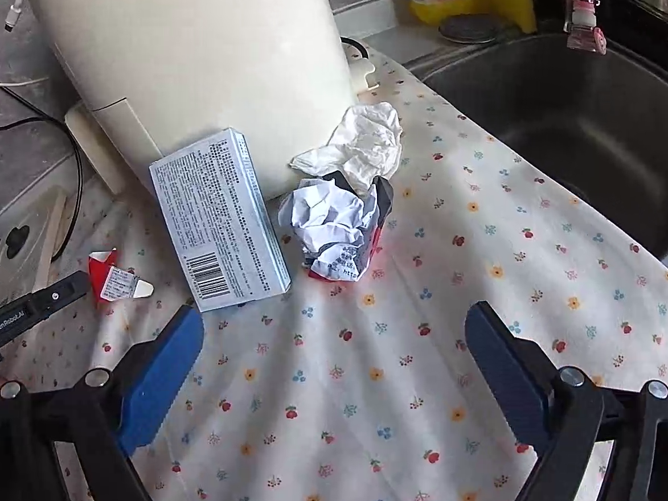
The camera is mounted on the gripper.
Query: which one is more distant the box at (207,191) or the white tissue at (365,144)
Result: white tissue
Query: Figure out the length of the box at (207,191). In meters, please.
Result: 0.104
